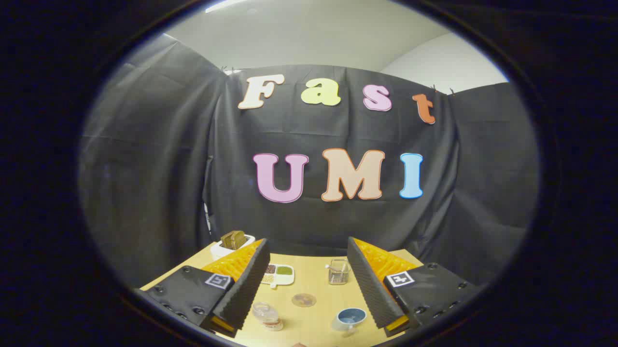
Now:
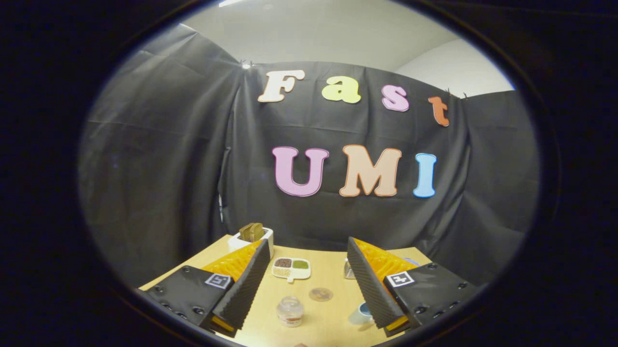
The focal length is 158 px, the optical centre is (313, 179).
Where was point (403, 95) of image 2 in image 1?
[386, 94]
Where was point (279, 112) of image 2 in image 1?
[259, 118]
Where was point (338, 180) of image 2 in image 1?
[319, 185]
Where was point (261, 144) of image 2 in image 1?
[243, 152]
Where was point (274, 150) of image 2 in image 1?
[255, 157]
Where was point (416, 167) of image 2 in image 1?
[402, 168]
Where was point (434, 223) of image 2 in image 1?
[424, 224]
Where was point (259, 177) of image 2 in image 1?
[241, 184]
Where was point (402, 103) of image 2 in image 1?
[384, 102]
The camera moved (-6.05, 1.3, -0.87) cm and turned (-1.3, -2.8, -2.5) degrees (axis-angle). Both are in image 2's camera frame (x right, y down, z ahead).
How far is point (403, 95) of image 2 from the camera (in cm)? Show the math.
Match in image 1: (386, 94)
Lens distortion: too large to triangulate
Depth ≈ 78.6 cm
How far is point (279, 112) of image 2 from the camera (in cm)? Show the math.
Match in image 1: (259, 118)
Lens distortion: too large to triangulate
Depth ≈ 84.3 cm
